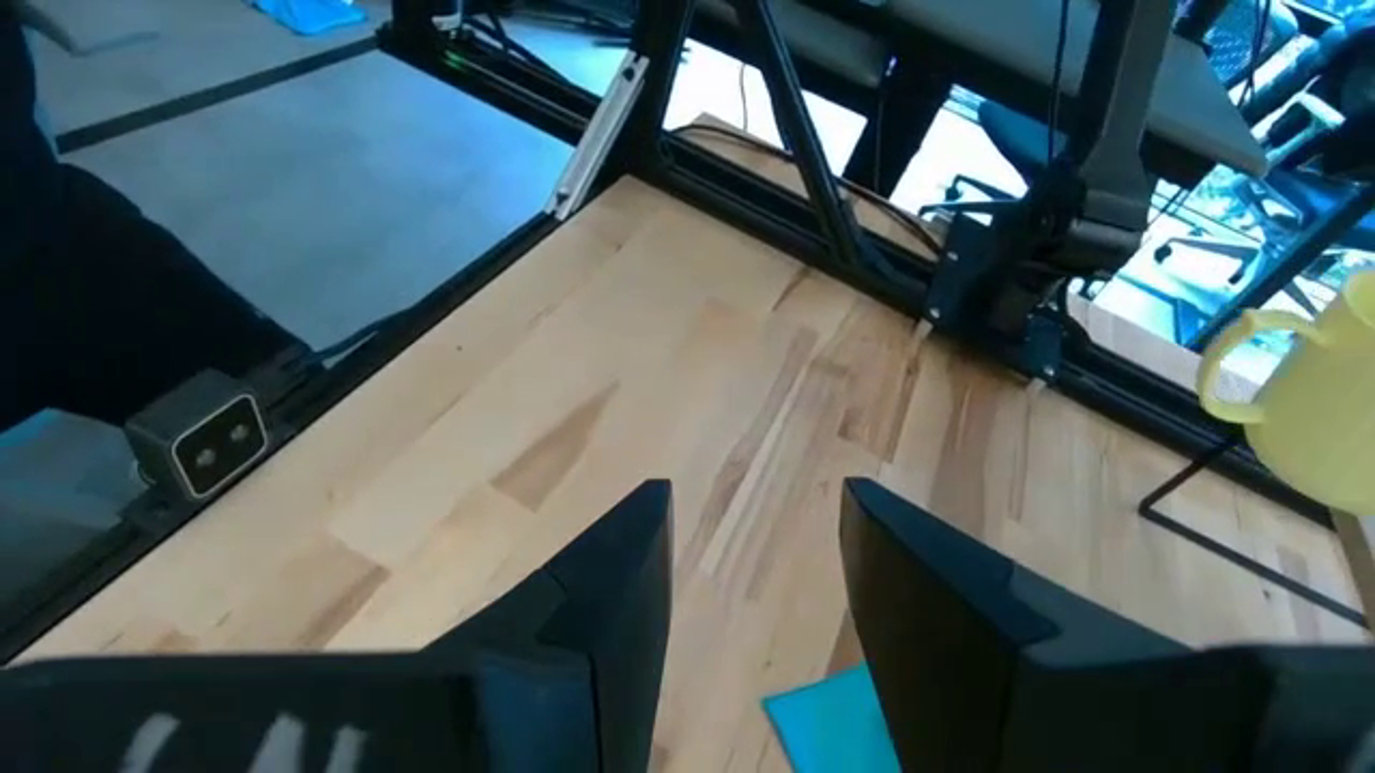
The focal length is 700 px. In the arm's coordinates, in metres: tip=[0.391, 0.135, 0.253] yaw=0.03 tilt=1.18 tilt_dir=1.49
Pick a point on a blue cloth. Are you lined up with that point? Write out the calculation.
Blue cloth: pixel (828, 716)
Where the gripper would land if lowered straight down: below the image
Error right in the image ≈ 0.132 m
Error up in the image ≈ 0.076 m
Image right, in the arm's axes = (cos(yaw), sin(yaw)) = (cos(0.03), sin(0.03)) = (1.000, 0.030)
Image up, in the arm's axes = (-sin(yaw), cos(yaw)) = (-0.030, 1.000)
Move = error right · image right + error up · image up = 0.132 · (1.000, 0.030) + 0.076 · (-0.030, 1.000) = (0.130, 0.080) m
Target = tip + move = (0.391, 0.135) + (0.130, 0.080) = (0.521, 0.215) m
Distance to move = √(0.130² + 0.080²) = 0.153 m
Lined up (within 0.02 m)? 0.153 ≥ 0.02, so no
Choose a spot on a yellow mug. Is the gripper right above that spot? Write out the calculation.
Yellow mug: pixel (1305, 417)
Where the gripper would land if lowered straight down: below the image
Error right in the image ≈ 0.286 m
Error up in the image ≈ 0.149 m
Image right, in the arm's axes = (cos(yaw), sin(yaw)) = (cos(0.03), sin(0.03)) = (1.000, 0.030)
Image up, in the arm's axes = (-sin(yaw), cos(yaw)) = (-0.030, 1.000)
Move = error right · image right + error up · image up = 0.286 · (1.000, 0.030) + 0.149 · (-0.030, 1.000) = (0.282, 0.158) m
Target = tip + move = (0.391, 0.135) + (0.282, 0.158) = (0.673, 0.293) m
Distance to move = √(0.282² + 0.158²) = 0.323 m
Lined up (within 0.02 m)? 0.323 ≥ 0.02, so no
